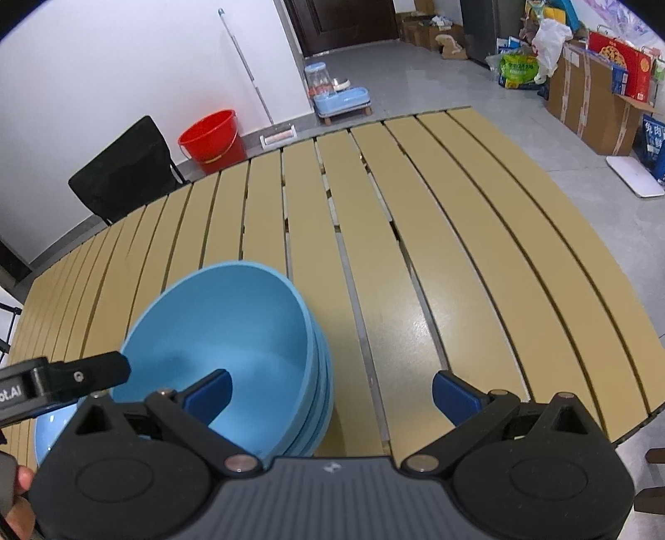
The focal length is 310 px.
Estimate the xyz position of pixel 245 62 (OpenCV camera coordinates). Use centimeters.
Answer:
(-44.2, -116.7, 114.3)

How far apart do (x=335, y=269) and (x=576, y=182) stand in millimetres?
1262

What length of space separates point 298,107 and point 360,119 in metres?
0.34

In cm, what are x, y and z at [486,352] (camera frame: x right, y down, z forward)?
(11.6, 4.1, 21.5)

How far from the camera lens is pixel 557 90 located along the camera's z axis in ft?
3.44

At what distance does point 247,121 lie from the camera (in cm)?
143.7

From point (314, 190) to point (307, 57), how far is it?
11.812ft

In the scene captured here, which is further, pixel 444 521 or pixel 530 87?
pixel 530 87

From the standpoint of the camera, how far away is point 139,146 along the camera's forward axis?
753 millimetres

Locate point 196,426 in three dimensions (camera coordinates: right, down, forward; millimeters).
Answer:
(-36, 33, 68)

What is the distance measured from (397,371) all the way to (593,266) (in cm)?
22.1

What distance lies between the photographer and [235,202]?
404 mm

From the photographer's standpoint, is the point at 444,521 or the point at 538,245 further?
the point at 538,245

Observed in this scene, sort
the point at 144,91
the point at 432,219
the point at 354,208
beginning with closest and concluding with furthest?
1. the point at 432,219
2. the point at 354,208
3. the point at 144,91

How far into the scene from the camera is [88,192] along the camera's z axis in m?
0.72

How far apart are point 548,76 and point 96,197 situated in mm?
2249

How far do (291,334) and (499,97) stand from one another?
6.701 feet

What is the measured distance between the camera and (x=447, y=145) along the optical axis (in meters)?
0.37

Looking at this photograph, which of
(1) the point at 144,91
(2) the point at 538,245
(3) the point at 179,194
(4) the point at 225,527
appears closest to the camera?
(4) the point at 225,527

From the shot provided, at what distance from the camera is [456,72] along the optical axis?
1.73m

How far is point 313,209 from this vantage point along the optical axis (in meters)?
0.35

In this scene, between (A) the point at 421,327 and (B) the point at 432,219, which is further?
(B) the point at 432,219

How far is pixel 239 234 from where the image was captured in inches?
14.18
